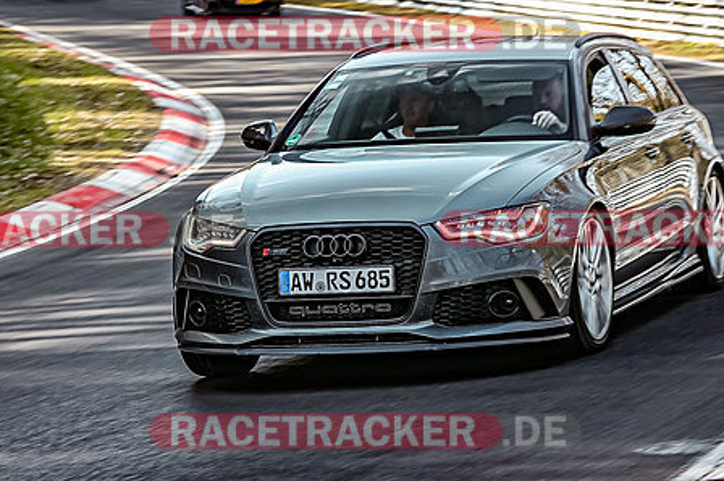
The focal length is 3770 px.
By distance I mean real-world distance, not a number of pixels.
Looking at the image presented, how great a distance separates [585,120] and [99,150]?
22.0 metres

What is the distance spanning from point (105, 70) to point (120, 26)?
61.7ft

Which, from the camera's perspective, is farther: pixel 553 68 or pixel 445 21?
pixel 445 21

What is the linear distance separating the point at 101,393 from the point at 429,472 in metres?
4.15

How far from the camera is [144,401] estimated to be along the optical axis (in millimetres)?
17524

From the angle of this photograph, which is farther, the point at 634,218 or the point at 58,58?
the point at 58,58

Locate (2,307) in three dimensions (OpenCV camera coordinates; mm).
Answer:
(-2263, 422, 23697)

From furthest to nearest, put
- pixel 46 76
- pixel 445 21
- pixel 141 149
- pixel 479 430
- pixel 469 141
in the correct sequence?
pixel 445 21
pixel 46 76
pixel 141 149
pixel 469 141
pixel 479 430

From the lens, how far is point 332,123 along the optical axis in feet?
66.7

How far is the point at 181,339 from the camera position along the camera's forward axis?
18.0 m

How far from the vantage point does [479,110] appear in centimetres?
1976

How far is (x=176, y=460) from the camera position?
15.0 meters

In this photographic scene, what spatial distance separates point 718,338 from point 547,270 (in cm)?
205

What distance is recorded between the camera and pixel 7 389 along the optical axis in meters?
18.4

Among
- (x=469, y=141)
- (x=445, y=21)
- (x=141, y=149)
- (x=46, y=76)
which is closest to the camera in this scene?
(x=469, y=141)

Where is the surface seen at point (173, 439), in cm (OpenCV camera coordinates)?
(-79, 83, 1574)

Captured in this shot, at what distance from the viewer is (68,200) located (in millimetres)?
34249

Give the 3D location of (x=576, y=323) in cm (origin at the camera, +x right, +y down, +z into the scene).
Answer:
(100, 39, 1764)

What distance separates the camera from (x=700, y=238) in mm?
21707

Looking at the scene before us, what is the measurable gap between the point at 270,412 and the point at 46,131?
28.2 metres

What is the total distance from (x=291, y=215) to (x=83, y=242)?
11561mm

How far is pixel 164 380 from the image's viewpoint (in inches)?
729

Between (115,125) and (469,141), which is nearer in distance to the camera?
(469,141)
